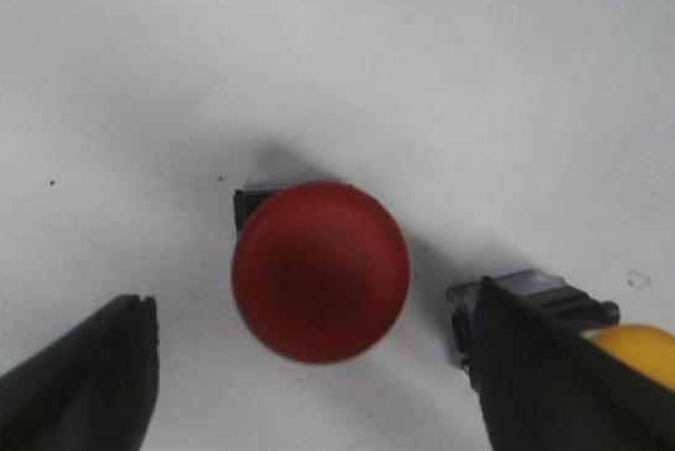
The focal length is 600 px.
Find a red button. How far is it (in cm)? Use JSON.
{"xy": [318, 269], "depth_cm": 12.7}
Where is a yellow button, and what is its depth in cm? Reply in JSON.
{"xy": [660, 363], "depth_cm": 13.8}
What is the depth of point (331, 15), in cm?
20.0
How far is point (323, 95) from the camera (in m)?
0.20
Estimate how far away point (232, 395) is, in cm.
20.2
